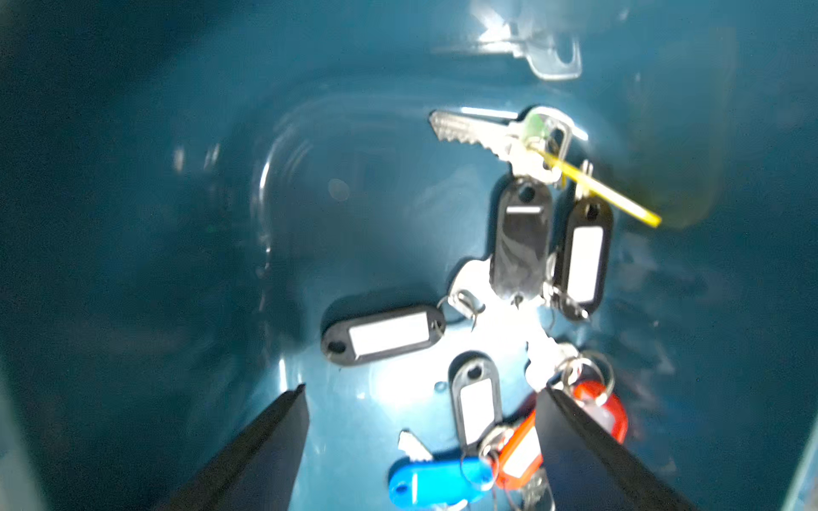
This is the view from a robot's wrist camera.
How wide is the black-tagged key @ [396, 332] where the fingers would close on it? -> 1.8 centimeters
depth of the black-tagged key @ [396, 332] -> 11.3 centimeters
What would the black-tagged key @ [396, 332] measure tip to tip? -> 5.0 centimeters
